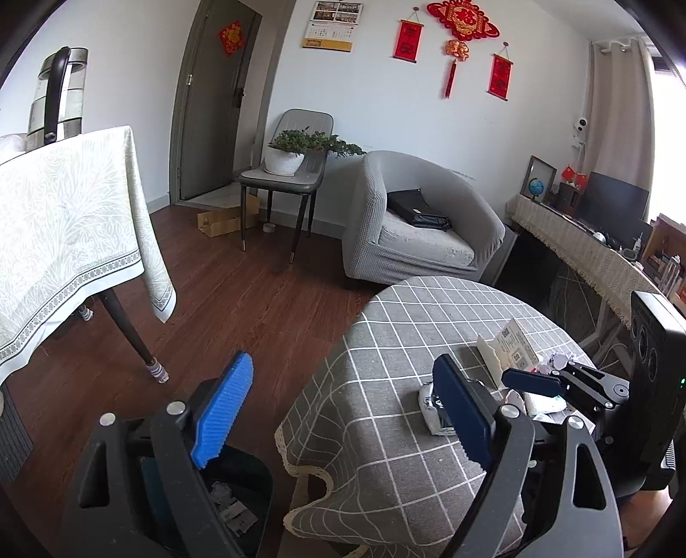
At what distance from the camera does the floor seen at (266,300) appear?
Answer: 1.11 m
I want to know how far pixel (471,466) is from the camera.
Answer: 0.17 m
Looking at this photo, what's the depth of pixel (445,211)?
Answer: 1.35 m
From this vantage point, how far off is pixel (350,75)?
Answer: 1.24 m
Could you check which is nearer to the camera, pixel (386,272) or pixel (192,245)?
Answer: pixel (386,272)
